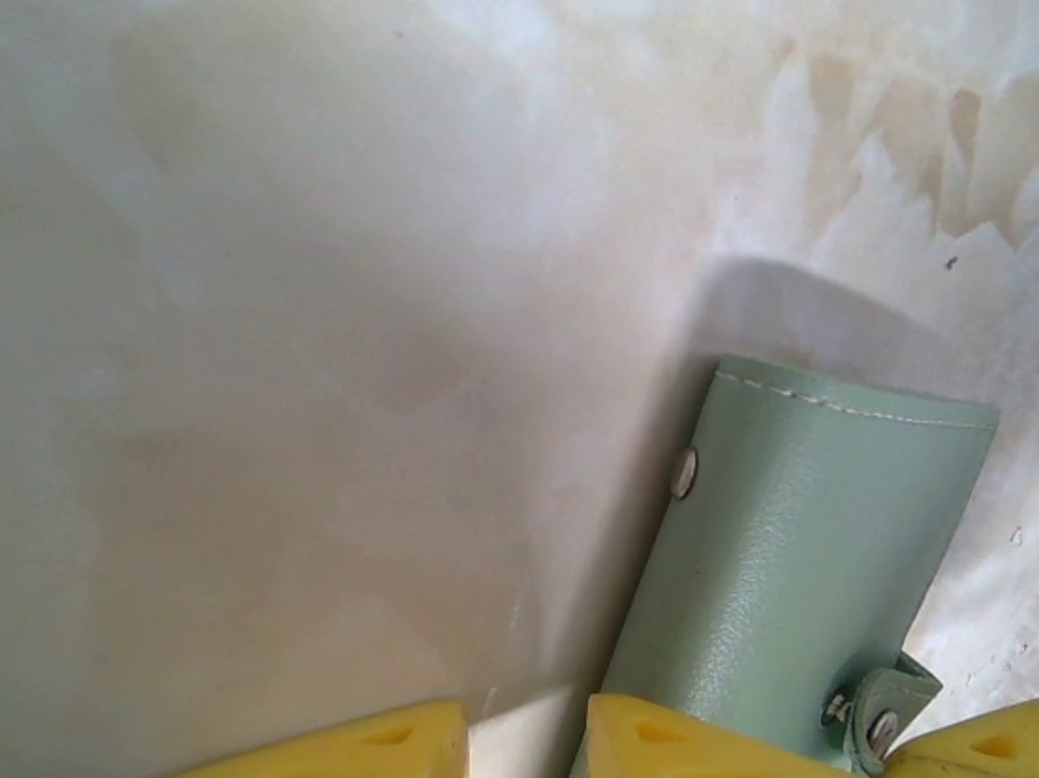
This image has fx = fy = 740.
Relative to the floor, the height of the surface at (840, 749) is 0.020 m.
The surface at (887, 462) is 0.018 m above the floor.
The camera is 0.058 m above the floor.
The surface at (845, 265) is 0.000 m above the floor.
